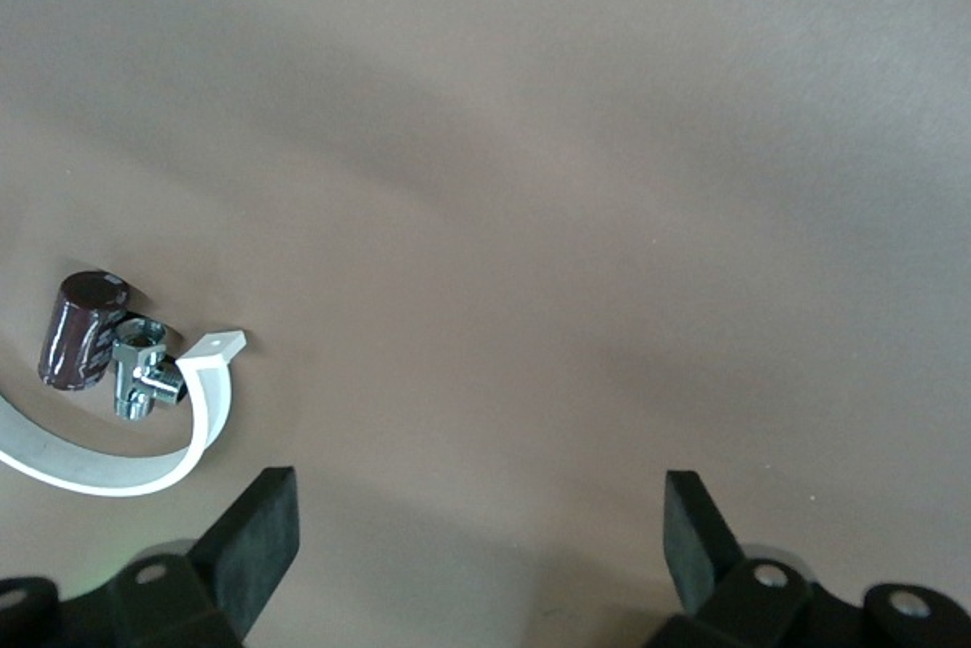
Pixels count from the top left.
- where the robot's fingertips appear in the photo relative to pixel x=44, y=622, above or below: Above
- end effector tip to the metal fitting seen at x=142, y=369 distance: 24 centimeters
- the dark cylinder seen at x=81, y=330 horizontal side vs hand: Left
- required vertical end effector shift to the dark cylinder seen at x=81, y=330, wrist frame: 2 centimeters up
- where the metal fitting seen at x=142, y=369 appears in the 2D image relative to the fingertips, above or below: Above
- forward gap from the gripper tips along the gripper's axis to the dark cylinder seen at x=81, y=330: 14 centimeters
